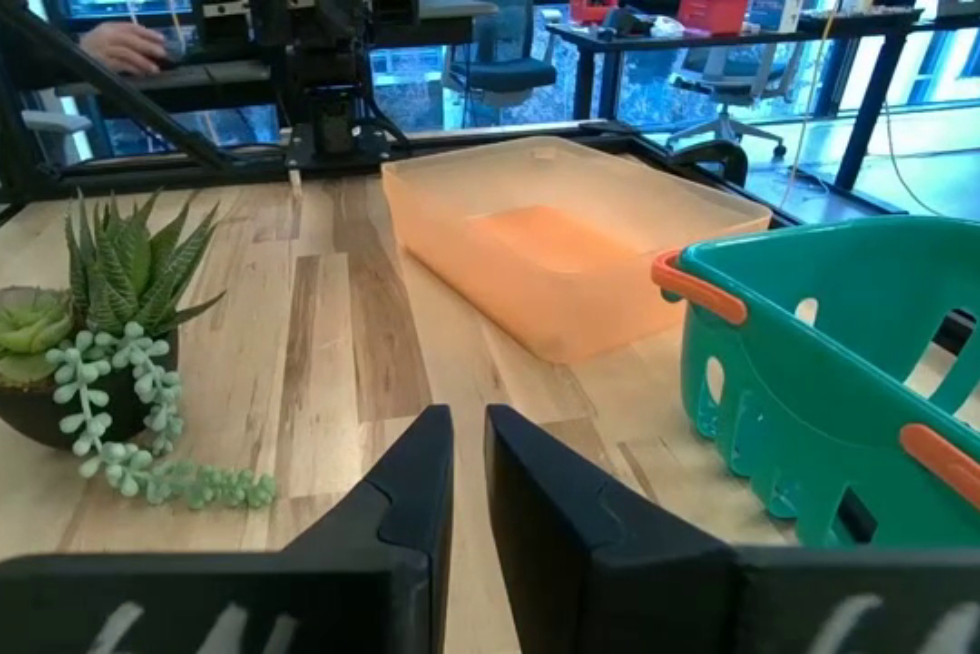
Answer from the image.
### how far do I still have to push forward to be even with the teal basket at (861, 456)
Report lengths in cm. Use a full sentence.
In the gripper's forward direction, the gap from the tips to the teal basket measures 6.6 centimeters.

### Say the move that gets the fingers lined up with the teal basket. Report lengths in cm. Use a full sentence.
For the TCP to aim directly at the teal basket, the required in-plane correction is 13.3 centimeters to the right and 5.0 centimeters down.

